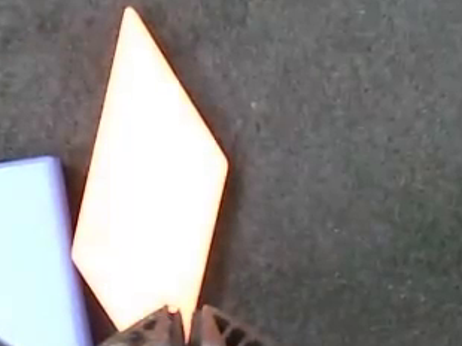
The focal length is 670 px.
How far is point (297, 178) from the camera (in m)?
0.141
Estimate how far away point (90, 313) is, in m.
0.137
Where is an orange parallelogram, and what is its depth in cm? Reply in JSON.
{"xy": [158, 164], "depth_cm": 13.3}
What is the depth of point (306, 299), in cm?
14.3
